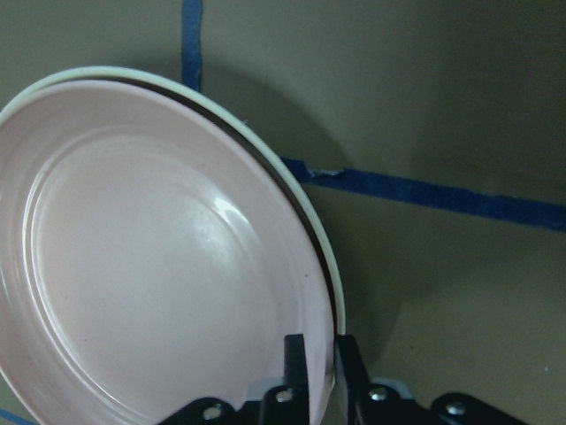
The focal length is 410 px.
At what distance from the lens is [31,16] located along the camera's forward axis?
0.20 metres

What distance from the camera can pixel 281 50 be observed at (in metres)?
0.16

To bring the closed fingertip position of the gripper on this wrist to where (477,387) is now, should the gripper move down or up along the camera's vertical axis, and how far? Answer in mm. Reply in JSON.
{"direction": "down", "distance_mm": 21}

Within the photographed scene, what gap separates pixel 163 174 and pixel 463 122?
125 millimetres

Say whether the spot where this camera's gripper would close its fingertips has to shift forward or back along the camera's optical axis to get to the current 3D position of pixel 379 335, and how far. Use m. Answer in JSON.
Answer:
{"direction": "forward", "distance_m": 0.030}

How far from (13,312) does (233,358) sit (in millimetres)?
132

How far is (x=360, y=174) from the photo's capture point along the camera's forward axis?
16.8 centimetres

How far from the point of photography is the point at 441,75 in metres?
0.15

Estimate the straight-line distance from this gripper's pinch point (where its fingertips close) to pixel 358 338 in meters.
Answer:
0.04

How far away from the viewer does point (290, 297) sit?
17.5cm

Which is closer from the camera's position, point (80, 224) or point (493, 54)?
point (493, 54)

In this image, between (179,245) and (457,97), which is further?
(179,245)

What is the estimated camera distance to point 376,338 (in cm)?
19.2

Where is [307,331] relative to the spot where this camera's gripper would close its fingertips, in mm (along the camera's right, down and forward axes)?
(-3, -7, 15)

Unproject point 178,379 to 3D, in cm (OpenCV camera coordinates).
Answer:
(-5.7, 8.8, 21.5)

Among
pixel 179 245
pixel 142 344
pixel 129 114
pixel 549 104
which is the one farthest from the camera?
pixel 142 344

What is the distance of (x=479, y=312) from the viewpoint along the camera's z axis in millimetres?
172

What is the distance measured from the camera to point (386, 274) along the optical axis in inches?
7.06

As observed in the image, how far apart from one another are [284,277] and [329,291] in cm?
2.1

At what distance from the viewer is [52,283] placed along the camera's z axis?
0.23 metres

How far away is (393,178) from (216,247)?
0.270ft

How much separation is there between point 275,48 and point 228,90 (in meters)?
0.03

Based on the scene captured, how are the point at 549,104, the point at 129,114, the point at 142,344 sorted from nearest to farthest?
the point at 549,104 → the point at 129,114 → the point at 142,344

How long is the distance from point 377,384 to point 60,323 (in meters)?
0.19

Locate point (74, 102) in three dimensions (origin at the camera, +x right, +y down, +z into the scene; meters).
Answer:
(-0.086, -0.044, 0.165)

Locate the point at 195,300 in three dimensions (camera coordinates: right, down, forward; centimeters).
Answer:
(-4.4, 4.2, 19.6)
